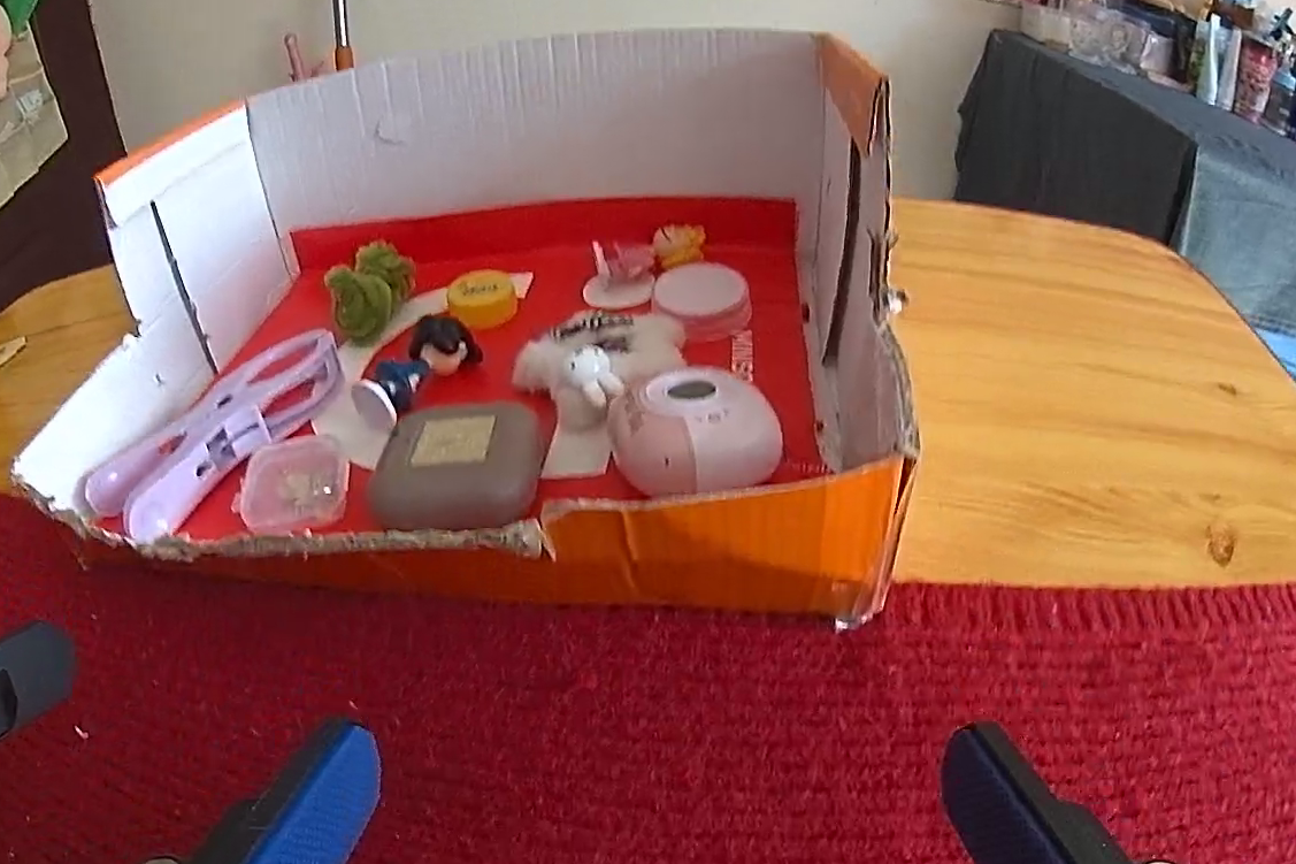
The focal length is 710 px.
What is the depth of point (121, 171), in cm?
19.4
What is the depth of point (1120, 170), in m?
0.598
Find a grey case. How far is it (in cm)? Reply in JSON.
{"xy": [458, 466], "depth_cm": 18.8}
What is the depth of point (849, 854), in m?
0.133
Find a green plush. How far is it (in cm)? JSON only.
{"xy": [369, 288], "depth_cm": 26.1}
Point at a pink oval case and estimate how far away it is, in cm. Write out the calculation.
Position in the image: (697, 432)
Endpoints: (614, 438), (779, 422)
Size in the image = sqrt((779 - 614)**2 + (438 - 422)**2) = 166 px
Real size ~ 4.4 cm
Depth = focal length * real size / size in the image = 710 * 4.4 / 166 = 18.8 cm
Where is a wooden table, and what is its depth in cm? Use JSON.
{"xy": [1099, 391], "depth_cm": 24.5}
